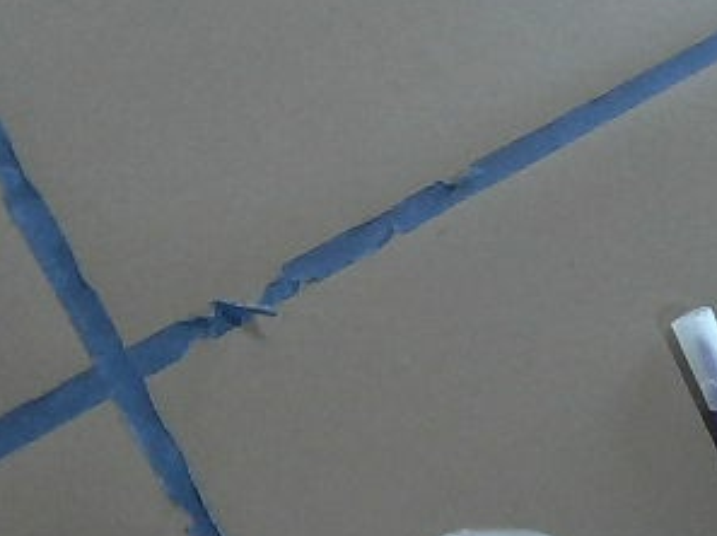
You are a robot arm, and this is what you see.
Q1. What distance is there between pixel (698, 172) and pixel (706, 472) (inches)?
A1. 4.5 inches

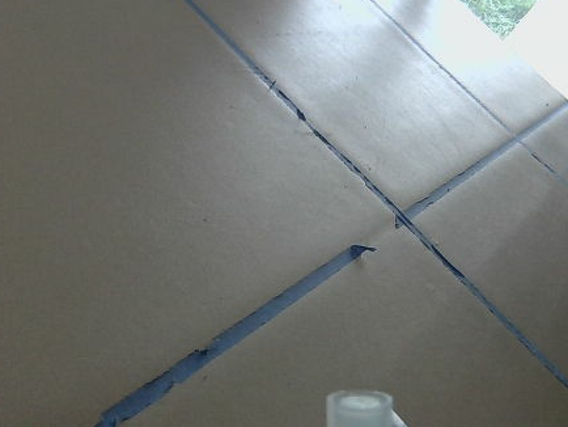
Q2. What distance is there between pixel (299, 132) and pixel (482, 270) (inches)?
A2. 8.3 inches

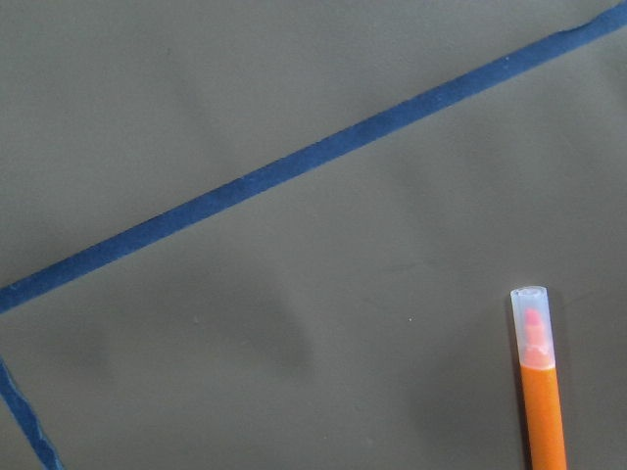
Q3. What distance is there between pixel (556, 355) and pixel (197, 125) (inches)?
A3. 8.0 inches

